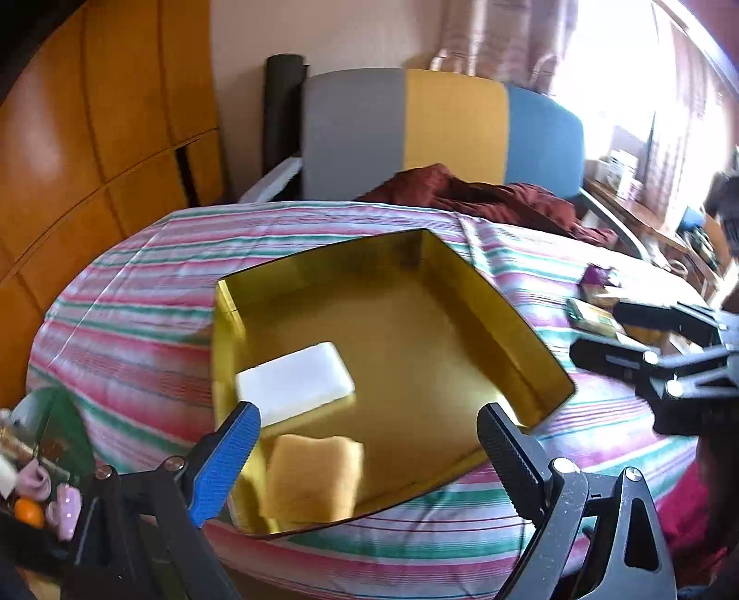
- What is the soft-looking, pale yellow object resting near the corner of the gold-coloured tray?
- A yellow sponge
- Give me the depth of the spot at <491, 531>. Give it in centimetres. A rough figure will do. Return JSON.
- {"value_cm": 16}
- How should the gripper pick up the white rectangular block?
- It should grasp the block gently across its two long sides and lift it clear of the tray's raised edges.
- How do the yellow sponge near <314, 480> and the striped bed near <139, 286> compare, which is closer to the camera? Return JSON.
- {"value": "yellow sponge"}
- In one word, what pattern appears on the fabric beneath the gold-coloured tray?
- Striped
